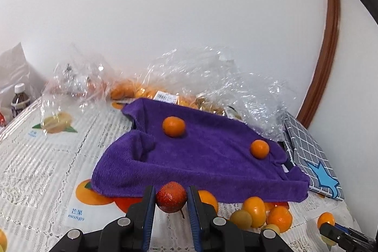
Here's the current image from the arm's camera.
> Verify: width of the red fruit at pixel (x=172, y=197) > 4cm?
No
> From this vantage point, how far off is the red fruit at pixel (x=172, y=197)?
10.8cm
